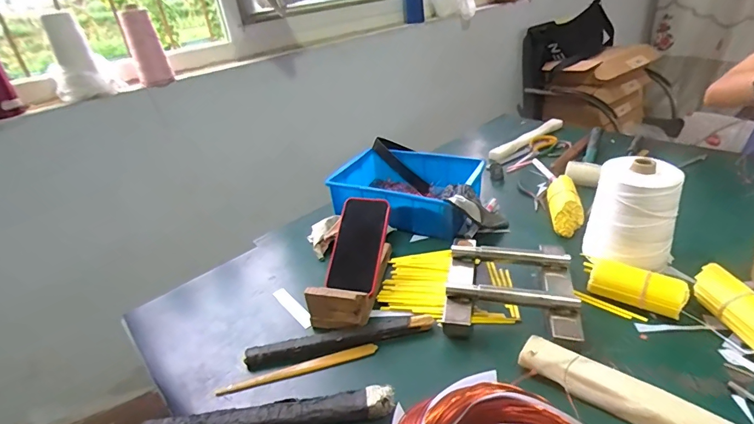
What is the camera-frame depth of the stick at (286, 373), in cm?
55.5
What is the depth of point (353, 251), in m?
0.664
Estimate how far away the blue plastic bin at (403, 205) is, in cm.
88.1
